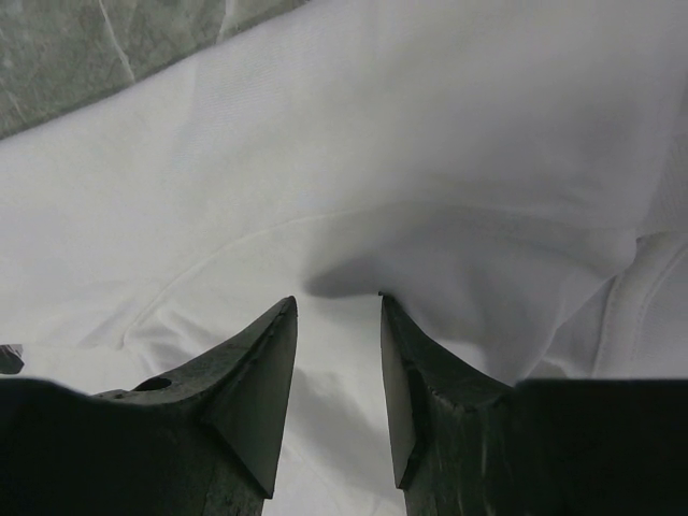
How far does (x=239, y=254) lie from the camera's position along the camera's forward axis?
16.4cm

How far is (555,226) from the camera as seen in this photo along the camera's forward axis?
0.11 meters

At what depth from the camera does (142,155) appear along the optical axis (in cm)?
15.4

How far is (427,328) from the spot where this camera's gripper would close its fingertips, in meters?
0.03

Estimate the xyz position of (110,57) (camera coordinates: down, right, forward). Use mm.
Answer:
(-66, -80, 138)

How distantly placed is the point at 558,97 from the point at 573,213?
0.03 metres

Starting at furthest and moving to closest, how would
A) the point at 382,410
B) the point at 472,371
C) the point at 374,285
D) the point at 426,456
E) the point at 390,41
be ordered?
the point at 382,410
the point at 374,285
the point at 390,41
the point at 472,371
the point at 426,456

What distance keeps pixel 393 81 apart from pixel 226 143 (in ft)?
0.20

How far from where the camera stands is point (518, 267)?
0.381 ft

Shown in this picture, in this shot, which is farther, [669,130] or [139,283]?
[139,283]

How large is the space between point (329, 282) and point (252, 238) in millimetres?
34

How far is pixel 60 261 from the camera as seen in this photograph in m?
0.21

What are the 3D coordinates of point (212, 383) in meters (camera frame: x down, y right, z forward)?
(0.023, -0.025, 0.076)

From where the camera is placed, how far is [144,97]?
140mm

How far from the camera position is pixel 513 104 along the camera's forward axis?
0.10 metres

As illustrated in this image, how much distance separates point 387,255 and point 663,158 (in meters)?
0.07

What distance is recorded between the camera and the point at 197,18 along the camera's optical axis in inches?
4.79

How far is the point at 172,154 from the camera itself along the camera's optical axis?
0.15 meters

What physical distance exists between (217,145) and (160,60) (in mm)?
31

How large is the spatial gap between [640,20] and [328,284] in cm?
11.2

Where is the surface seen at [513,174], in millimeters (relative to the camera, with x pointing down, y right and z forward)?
(-20, 39, 103)

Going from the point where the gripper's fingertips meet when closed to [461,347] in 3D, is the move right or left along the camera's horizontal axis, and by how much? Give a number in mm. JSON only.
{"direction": "right", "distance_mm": 41}

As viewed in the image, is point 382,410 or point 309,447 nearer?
point 382,410

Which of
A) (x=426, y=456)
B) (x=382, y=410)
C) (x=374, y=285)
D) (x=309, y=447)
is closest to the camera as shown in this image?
(x=426, y=456)

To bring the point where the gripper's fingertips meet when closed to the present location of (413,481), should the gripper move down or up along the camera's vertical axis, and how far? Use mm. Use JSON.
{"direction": "down", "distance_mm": 20}

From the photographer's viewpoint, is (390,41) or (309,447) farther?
(309,447)

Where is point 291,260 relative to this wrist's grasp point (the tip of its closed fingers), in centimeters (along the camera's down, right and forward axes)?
(-1.7, -1.7, 0.5)
